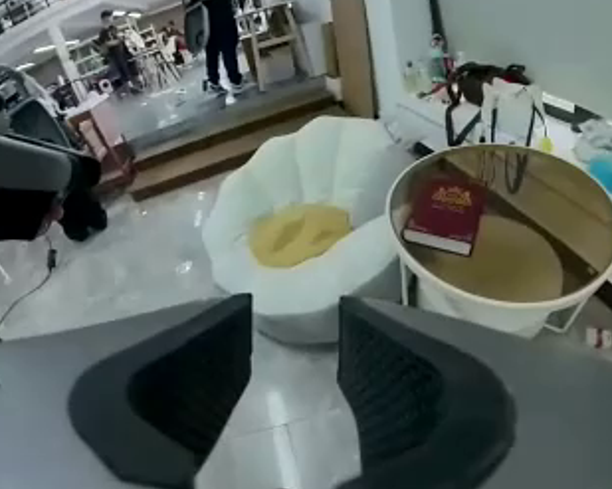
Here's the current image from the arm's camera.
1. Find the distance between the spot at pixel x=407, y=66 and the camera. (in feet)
4.7
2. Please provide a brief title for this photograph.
Gripper Facing a Shell-Shaped Chair
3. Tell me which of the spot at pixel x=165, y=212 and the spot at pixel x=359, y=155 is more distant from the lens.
spot at pixel x=165, y=212
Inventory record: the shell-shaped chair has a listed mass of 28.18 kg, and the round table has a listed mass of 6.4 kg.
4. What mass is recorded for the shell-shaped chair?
28.18 kg
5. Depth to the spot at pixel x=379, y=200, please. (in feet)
3.6
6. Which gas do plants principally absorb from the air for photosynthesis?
Plants principally absorb carbon dioxide from the air for photosynthesis.
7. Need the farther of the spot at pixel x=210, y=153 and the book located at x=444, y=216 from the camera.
spot at pixel x=210, y=153
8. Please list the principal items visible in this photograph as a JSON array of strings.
["shell-shaped chair", "round table", "red book", "bags", "bottles", "steps", "people", "black gripper jaws"]
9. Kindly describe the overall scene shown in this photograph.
The photograph shows an indoor space with a glossy tiled floor, viewed from above a pair of black gripper jaws. A pale, shell-shaped chair stands in the centre beside a round table that holds a red book. Steps lead up to a raised area in the background, where people are standing among equipment and furniture.
